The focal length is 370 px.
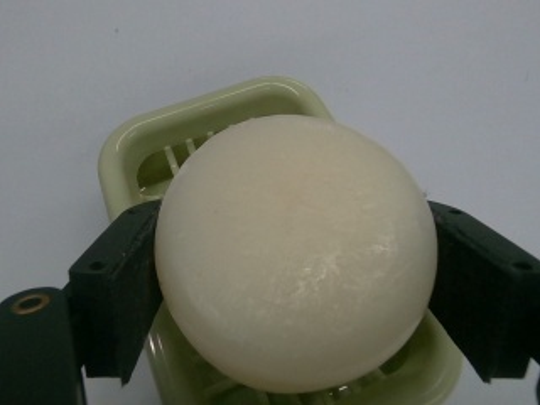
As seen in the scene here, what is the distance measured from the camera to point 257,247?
0.234 ft

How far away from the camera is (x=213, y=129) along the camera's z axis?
14.1 centimetres

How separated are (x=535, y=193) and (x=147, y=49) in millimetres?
194

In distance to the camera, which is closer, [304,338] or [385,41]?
[304,338]

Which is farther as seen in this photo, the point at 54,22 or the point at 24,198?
the point at 54,22

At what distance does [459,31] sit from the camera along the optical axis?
0.200 meters

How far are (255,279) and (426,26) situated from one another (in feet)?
0.630

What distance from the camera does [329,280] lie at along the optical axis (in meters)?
0.069

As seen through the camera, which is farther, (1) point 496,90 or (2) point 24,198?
(1) point 496,90

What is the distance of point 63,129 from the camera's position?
165mm

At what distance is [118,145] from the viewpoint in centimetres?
12.6

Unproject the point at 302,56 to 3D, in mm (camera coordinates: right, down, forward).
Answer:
(17, -75, 189)

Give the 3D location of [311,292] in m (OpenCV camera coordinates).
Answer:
(0.007, 0.017, 0.068)

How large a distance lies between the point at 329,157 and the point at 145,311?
0.171ft

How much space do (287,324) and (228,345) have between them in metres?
0.012

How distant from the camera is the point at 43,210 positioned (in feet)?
0.487

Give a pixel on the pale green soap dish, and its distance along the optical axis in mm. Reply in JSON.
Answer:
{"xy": [137, 156], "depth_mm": 133}

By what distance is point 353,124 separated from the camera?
173mm
